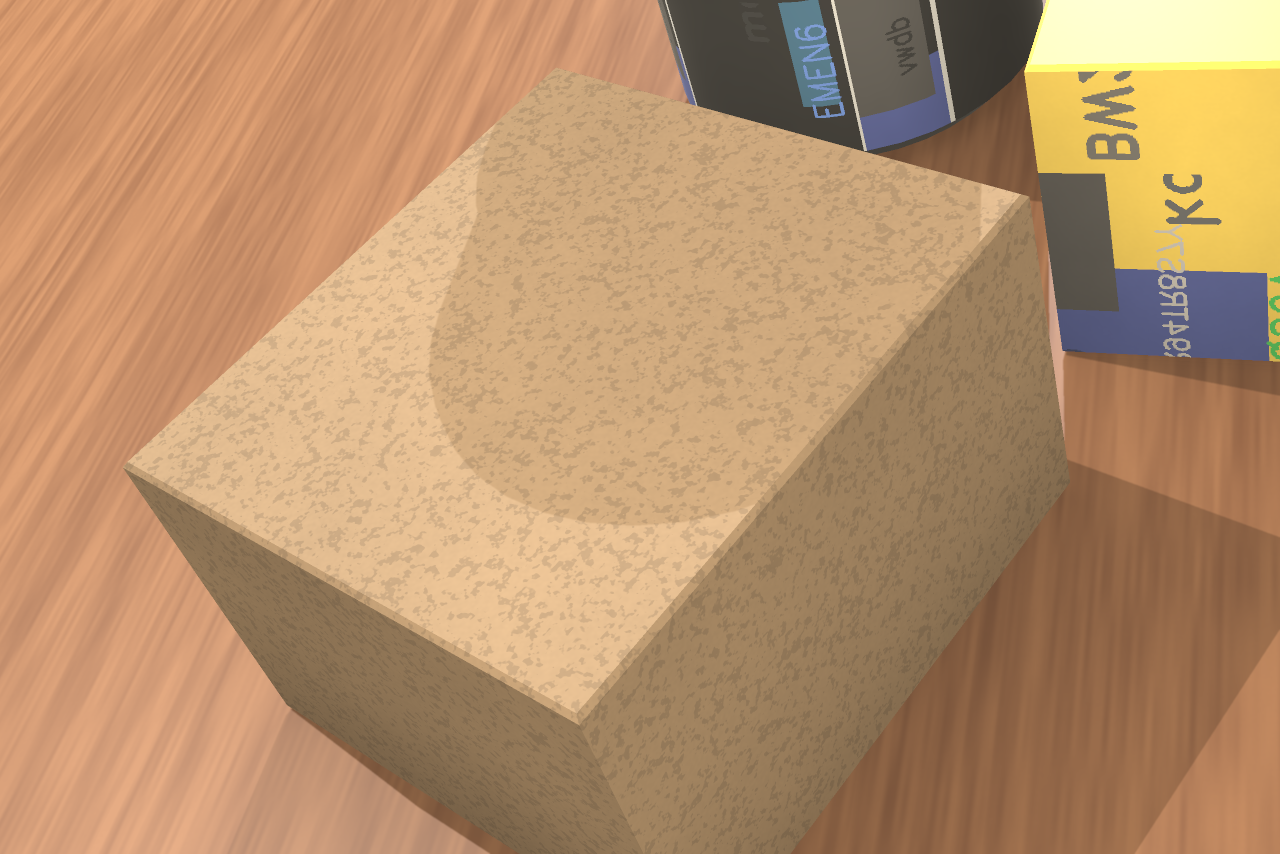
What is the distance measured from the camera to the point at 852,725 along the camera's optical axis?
26.3cm

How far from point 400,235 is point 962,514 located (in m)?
0.097

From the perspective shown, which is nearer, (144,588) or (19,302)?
(144,588)

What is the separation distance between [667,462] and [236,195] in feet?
0.712

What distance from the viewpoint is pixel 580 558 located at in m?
0.227

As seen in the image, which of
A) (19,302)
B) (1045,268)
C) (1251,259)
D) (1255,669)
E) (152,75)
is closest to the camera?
(1255,669)

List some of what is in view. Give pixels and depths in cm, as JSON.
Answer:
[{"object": "box", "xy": [630, 470], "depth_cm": 23.5}]

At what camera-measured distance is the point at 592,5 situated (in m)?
0.435

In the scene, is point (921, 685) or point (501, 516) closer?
point (501, 516)

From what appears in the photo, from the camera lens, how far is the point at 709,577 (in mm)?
221

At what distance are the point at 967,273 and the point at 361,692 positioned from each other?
0.350 ft

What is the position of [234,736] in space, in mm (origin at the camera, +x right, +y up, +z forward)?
(-69, -52, 305)

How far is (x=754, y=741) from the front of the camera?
24.2 centimetres

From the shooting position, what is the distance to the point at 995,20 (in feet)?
1.151

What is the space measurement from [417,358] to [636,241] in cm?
3.7

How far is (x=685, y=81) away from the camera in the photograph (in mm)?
379

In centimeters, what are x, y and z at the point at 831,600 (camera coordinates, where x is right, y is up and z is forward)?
(2.6, -2.4, 24.6)

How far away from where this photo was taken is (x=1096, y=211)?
0.949ft
